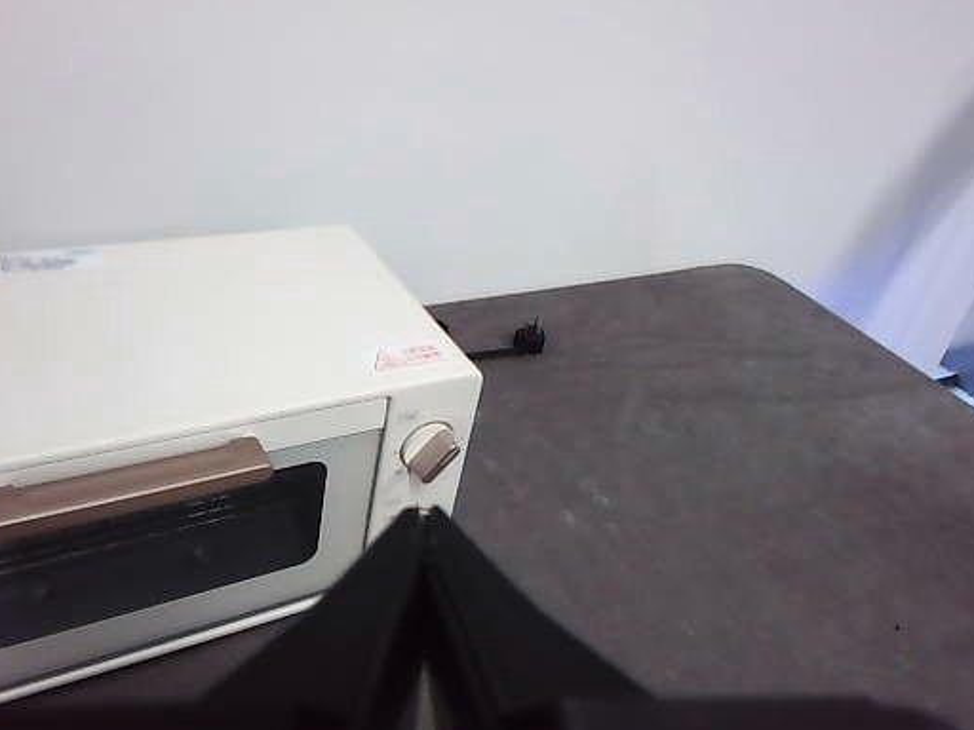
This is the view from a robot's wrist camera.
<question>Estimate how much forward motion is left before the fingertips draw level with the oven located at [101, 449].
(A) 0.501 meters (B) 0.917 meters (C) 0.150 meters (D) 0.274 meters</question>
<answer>(D) 0.274 meters</answer>
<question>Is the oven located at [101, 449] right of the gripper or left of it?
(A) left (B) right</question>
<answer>(A) left</answer>
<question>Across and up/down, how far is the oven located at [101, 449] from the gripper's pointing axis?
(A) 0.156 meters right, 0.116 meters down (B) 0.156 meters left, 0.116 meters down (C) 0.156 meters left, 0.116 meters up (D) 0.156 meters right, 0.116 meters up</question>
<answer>(B) 0.156 meters left, 0.116 meters down</answer>
